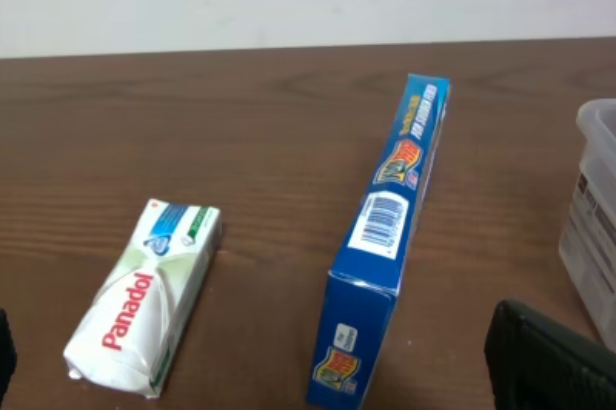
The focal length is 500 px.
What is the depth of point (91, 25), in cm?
61.5
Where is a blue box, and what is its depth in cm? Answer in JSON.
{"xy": [385, 244], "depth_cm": 19.2}
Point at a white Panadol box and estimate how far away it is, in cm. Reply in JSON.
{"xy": [145, 298], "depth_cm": 27.4}
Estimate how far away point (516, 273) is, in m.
0.303
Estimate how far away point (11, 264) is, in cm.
34.9
